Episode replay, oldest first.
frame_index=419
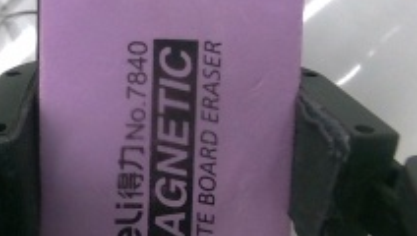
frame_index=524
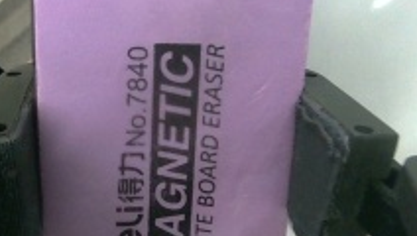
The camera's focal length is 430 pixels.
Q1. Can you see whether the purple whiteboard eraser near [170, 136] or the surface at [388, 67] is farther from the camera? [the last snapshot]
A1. The surface at [388, 67], it's more distant.

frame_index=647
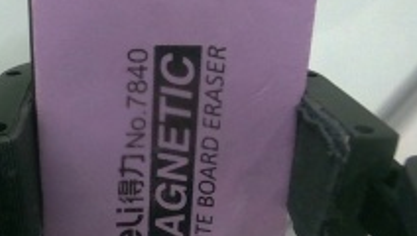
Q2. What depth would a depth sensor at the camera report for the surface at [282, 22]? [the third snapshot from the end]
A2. The camera is 9.4 centimeters from the surface at [282, 22].

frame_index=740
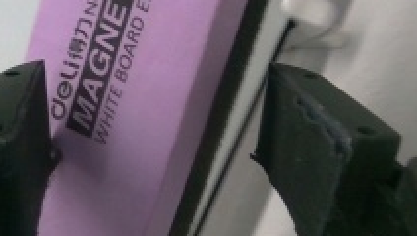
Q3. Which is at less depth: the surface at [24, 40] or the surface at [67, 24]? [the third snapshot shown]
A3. The surface at [67, 24] is the nearer one.

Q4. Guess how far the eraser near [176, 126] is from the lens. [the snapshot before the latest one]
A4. 9.2 centimeters from the camera.

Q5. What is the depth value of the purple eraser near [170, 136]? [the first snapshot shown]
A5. Depth: 9.1 centimeters.

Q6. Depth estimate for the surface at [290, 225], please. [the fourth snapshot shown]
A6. It's about 18.6 centimeters away.

